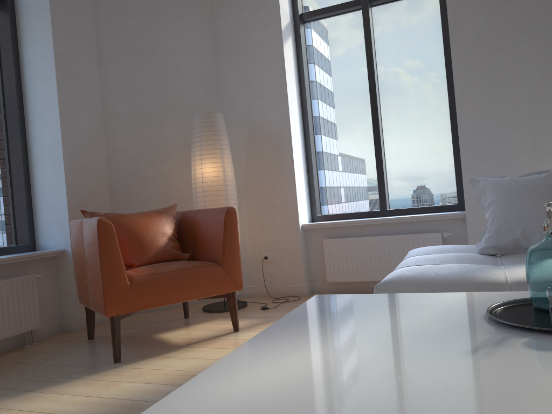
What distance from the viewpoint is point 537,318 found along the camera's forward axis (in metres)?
1.10

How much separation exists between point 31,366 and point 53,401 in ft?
2.29

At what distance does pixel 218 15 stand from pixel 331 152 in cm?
159

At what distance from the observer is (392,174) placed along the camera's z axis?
4.17 m

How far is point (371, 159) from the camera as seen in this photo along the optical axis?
424cm

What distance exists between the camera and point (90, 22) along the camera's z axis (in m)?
3.83

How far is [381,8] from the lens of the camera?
4.16 meters

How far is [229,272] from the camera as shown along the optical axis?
2.98 metres

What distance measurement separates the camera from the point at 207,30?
4242 millimetres

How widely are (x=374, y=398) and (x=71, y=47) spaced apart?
367cm

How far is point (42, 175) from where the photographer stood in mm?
3530

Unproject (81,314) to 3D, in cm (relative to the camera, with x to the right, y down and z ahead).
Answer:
(-142, 78, 348)

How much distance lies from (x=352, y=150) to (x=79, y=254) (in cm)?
246

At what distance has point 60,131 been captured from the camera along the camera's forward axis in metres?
3.45

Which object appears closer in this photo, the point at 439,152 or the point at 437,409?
the point at 437,409

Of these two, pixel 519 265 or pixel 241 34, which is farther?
pixel 241 34

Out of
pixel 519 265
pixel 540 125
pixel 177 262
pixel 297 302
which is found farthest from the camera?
pixel 297 302

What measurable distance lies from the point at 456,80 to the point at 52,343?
3.37 meters

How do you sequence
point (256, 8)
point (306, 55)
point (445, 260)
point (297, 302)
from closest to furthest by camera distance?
point (445, 260) < point (297, 302) < point (256, 8) < point (306, 55)

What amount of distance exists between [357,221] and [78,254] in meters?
2.11

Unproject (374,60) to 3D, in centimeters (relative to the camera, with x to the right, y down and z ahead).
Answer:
(86, -127, 415)

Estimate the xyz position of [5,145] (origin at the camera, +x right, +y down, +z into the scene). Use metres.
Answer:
(-2.01, -0.45, 3.55)

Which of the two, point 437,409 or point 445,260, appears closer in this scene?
point 437,409
